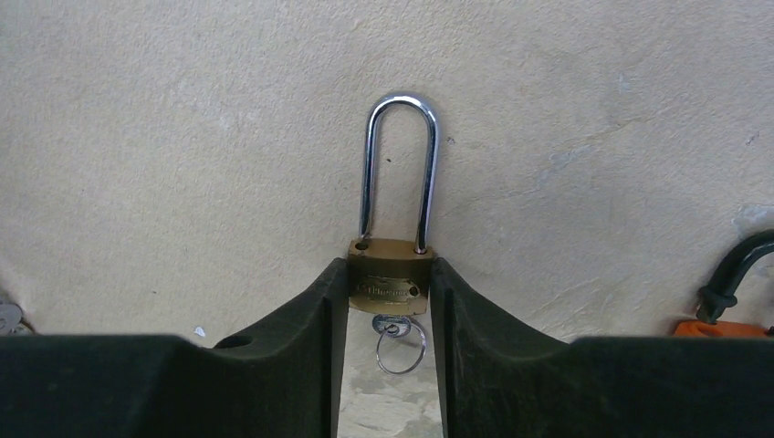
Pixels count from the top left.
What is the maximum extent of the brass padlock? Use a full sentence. The overall length of the brass padlock works out to 79 mm.
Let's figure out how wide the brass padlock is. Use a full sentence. In reality, the brass padlock is 24 mm wide.
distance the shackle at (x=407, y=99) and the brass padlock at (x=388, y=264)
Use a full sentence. The Euclidean distance from the shackle at (x=407, y=99) to the brass padlock at (x=388, y=264) measures 57 mm.
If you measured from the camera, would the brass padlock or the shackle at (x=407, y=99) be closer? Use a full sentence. Between the brass padlock and the shackle at (x=407, y=99), the one closer to the camera is the shackle.
